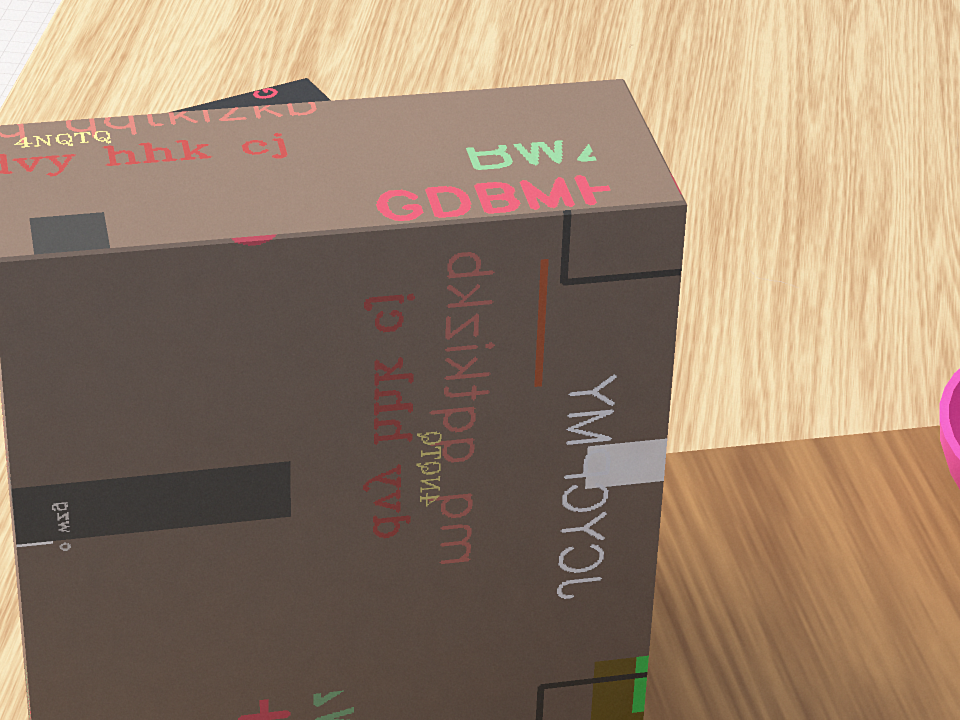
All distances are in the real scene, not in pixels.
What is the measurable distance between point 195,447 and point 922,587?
28.7 centimetres

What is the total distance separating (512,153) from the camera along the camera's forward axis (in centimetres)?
65.5

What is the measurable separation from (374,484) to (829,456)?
0.272 meters

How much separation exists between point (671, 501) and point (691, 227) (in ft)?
0.552

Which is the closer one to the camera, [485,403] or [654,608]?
[485,403]

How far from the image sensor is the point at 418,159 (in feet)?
2.139

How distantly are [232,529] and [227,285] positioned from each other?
71mm

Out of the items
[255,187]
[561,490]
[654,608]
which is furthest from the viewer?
[654,608]

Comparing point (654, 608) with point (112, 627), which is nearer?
point (112, 627)

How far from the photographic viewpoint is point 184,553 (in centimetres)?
66.9

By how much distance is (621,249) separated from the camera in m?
0.643

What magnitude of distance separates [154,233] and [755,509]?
312mm

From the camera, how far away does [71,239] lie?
0.618 metres

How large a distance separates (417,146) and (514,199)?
3.3 centimetres

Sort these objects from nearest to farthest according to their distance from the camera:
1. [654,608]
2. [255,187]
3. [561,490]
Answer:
1. [255,187]
2. [561,490]
3. [654,608]

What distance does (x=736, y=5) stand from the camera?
1.164 m

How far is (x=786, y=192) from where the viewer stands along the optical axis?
1.039 meters

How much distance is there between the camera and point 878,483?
890 mm

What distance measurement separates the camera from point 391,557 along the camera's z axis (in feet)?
2.239

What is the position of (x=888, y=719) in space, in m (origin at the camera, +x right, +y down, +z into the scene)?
(0.119, 0.105, 0.796)

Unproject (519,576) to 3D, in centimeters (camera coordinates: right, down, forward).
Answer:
(1.0, 5.5, 69.5)

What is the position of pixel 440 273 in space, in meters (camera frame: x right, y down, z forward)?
(-0.009, -0.020, 0.637)
